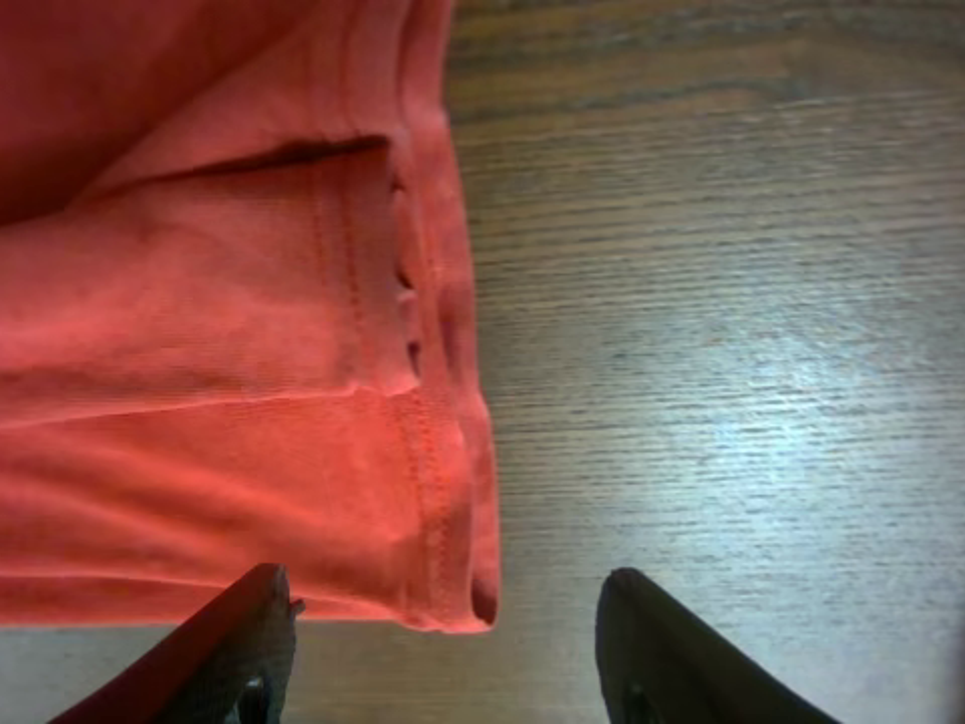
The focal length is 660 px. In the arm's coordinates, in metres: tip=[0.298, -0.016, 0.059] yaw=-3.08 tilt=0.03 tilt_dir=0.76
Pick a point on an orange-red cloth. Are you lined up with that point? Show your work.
Orange-red cloth: at (143, 399)
Spot straight below the gripper: (452, 395)
Error right in the picture: about -0.072 m
Error up in the picture: about -0.003 m
Picture right, in the arm's axes = (cos(yaw), sin(yaw)) = (cos(-3.08), sin(-3.08)) = (-0.998, -0.062)
Picture up, in the arm's axes = (-sin(yaw), cos(yaw)) = (0.062, -0.998)
Move = error right * picture right + error up * picture up = -0.072 * (-0.998, -0.062) + (-0.003) * (0.062, -0.998) = (0.072, 0.007) m
Goal = tip + move = (0.298, -0.016) + (0.072, 0.007) = (0.370, -0.009) m
Distance to move = sqrt(0.072^2 + 0.007^2) = 0.072 m
Lined up (within 0.02 m)? 0.072 >= 0.02, so no
